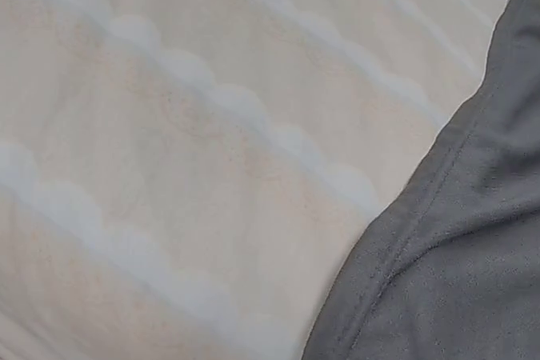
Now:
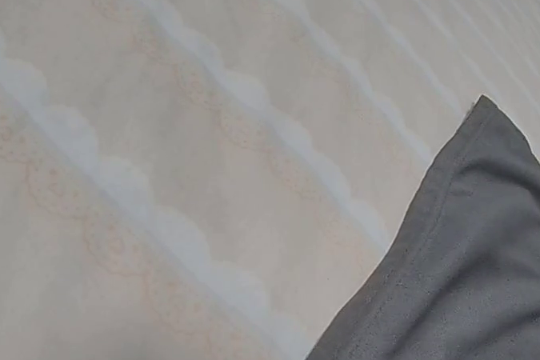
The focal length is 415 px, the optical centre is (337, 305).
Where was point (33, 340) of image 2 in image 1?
[295, 106]
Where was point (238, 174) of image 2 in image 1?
[383, 26]
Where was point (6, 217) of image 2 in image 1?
[255, 40]
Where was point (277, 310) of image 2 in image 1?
[431, 104]
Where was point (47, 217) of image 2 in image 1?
[281, 41]
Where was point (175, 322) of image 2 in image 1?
[376, 103]
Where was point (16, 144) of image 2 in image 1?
[244, 1]
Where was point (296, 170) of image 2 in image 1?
[415, 26]
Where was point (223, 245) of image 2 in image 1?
[389, 64]
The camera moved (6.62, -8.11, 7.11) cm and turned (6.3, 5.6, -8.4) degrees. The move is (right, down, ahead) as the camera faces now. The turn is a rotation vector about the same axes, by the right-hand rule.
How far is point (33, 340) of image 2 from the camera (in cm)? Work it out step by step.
In image 1: (295, 106)
Lens distortion: too large to triangulate
Estimated depth ≈ 10.6 cm
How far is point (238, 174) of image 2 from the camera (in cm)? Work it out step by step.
In image 1: (383, 26)
Lens distortion: too large to triangulate
Estimated depth ≈ 16.0 cm
